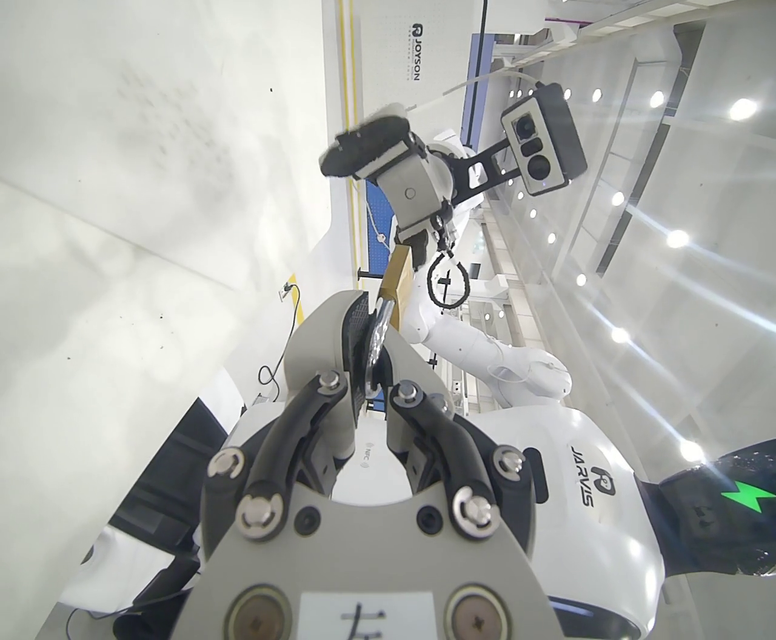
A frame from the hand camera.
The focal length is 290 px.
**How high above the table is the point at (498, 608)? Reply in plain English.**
Relative to the table, the height of the point at (498, 608) is 25 centimetres.

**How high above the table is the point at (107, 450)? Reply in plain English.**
Relative to the table, the height of the point at (107, 450) is 0 centimetres.

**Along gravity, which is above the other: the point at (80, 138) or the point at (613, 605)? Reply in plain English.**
Of the point at (80, 138) and the point at (613, 605), the point at (613, 605) is higher.

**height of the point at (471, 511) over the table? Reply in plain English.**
The point at (471, 511) is 25 centimetres above the table.

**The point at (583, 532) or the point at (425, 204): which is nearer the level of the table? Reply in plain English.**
The one that's lower is the point at (425, 204).

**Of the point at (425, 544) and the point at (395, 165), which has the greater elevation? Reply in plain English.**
The one that's higher is the point at (425, 544).

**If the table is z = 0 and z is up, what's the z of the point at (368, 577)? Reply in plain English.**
Measured up from the table, the point at (368, 577) is at 23 centimetres.

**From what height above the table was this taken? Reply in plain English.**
The camera is 23 centimetres above the table.

